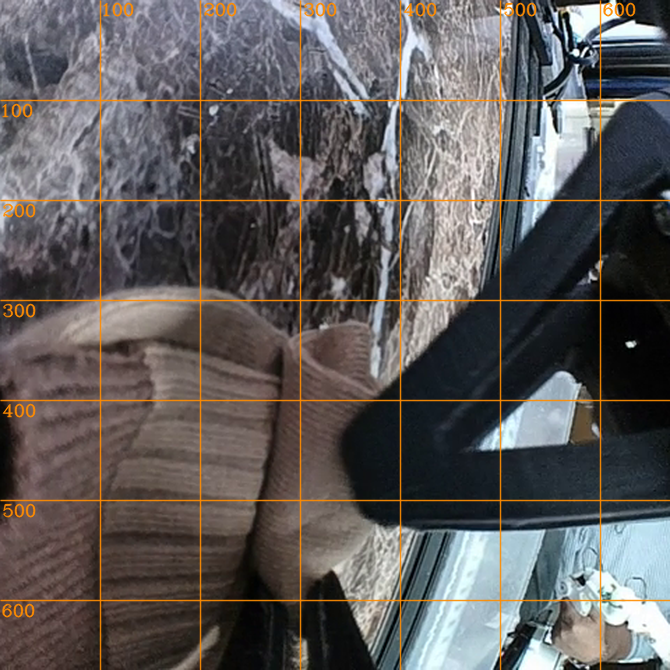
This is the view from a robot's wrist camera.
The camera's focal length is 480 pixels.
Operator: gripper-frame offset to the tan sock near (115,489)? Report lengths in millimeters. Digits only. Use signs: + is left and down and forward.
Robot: +26, -43, -15
